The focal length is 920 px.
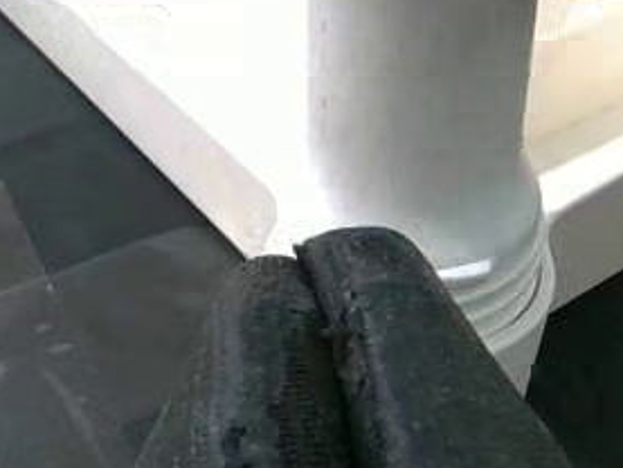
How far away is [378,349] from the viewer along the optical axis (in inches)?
2.81

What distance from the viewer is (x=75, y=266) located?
0.776 feet

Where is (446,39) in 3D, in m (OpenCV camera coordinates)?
(0.018, -0.026, 0.123)

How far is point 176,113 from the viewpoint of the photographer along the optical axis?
237mm

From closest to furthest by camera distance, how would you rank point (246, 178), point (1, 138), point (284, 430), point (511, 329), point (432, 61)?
point (284, 430) < point (432, 61) < point (511, 329) < point (246, 178) < point (1, 138)

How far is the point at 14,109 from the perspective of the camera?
0.294m

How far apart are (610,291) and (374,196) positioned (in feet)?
0.332

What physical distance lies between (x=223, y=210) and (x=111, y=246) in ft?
0.112

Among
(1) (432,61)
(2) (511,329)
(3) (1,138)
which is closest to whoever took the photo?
(1) (432,61)

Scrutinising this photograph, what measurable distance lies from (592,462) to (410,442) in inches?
5.37

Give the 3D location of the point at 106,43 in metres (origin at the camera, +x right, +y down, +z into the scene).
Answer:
(-0.060, -0.056, 0.263)

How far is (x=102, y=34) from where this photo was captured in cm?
26.5

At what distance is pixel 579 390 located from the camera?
0.655 feet

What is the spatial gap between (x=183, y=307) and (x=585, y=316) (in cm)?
9.6

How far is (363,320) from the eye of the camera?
0.244 ft

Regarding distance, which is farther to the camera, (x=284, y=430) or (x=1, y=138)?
(x=1, y=138)

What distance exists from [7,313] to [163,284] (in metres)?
0.039

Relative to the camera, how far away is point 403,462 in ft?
0.208

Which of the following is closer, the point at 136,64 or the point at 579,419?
the point at 579,419

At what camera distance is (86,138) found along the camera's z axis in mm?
282

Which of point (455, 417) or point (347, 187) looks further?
point (347, 187)

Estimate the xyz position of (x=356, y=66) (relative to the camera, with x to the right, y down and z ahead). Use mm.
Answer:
(6, -24, 130)

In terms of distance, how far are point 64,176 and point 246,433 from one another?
216 mm
